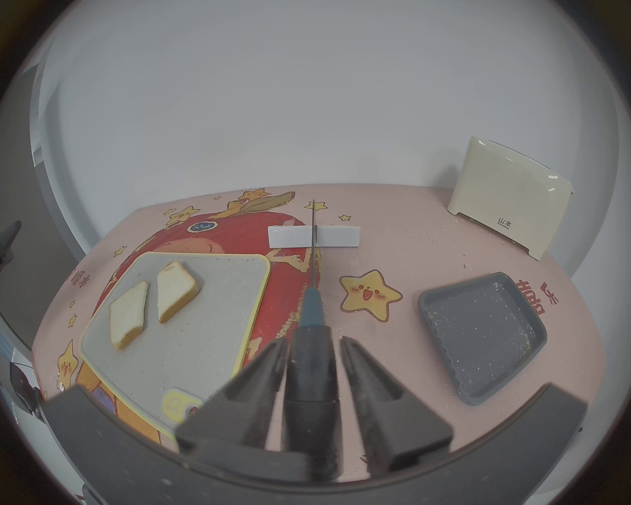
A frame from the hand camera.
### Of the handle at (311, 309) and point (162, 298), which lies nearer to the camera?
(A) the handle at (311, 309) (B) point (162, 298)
A

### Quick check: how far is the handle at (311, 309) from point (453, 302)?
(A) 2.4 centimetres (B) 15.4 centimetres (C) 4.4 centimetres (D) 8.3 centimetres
B

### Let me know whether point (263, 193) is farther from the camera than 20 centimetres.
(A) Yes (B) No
A

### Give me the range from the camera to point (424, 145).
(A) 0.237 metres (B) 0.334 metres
B

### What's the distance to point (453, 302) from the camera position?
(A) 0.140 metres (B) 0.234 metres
A

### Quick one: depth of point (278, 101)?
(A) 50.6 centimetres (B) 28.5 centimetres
B

